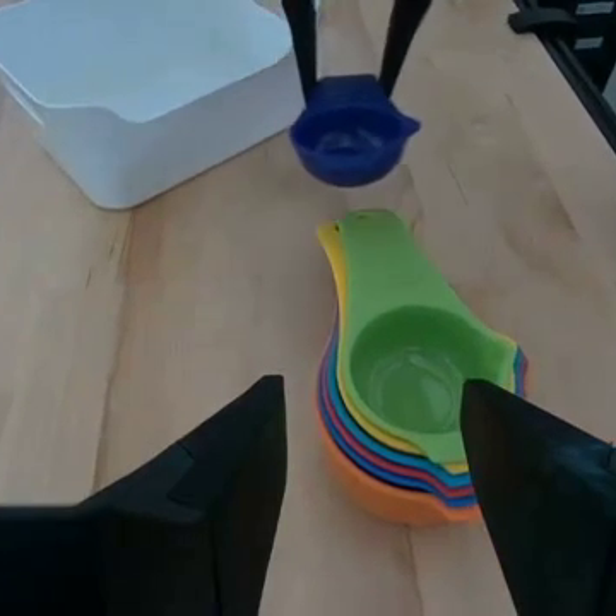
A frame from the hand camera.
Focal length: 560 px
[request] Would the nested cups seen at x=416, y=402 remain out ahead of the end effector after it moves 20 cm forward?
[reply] No
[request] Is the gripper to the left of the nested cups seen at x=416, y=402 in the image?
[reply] Yes
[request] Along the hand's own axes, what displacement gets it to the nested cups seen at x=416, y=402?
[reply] 2.1 cm to the right / 5.2 cm down / 9.6 cm forward
